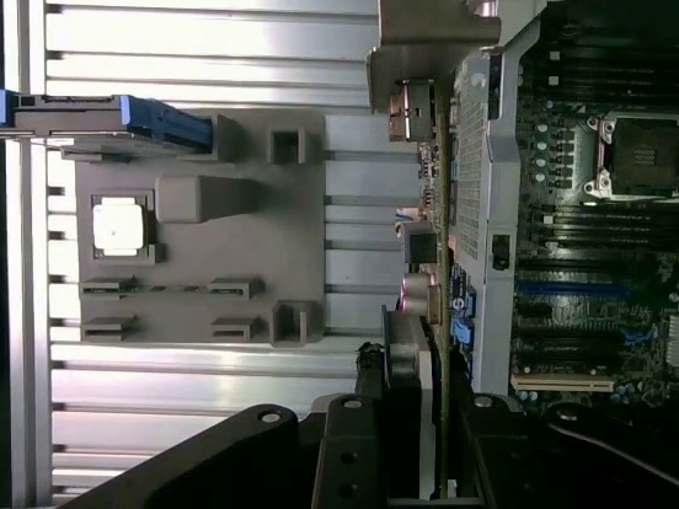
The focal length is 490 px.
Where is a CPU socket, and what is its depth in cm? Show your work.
Position in the image: (648, 151)
Edge pixels: (641, 199), (646, 112)
Size in the image = √((646 − 641)² + (199 − 112)²) = 87 px
Real size ≈ 7.4 cm
Distance = focal length × real size / size in the image = 490 × 7.4 / 87 = 41.7 cm
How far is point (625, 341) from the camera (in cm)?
41.6
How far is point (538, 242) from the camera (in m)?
0.415
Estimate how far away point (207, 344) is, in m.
0.440
